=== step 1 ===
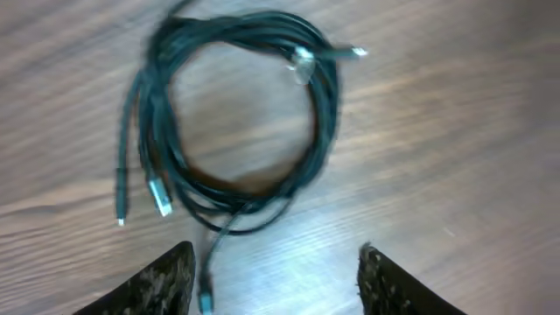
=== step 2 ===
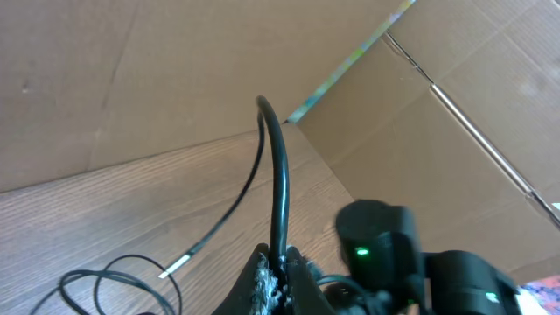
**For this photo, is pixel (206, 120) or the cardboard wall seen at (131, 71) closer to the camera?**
The cardboard wall seen at (131, 71).

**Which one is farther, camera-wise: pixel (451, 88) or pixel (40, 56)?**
Pixel (451, 88).

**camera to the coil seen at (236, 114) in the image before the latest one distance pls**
~19.6 cm.

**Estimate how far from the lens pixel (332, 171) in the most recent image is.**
~107.9 cm.

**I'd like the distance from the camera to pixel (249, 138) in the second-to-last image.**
~20.1 cm.

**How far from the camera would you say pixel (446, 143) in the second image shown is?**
~84.0 cm.

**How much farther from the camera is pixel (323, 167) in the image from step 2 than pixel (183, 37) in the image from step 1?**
88.4 cm.

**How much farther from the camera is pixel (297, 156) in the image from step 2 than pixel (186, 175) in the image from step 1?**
80.4 cm.

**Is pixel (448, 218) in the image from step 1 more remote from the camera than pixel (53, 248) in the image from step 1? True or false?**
True.

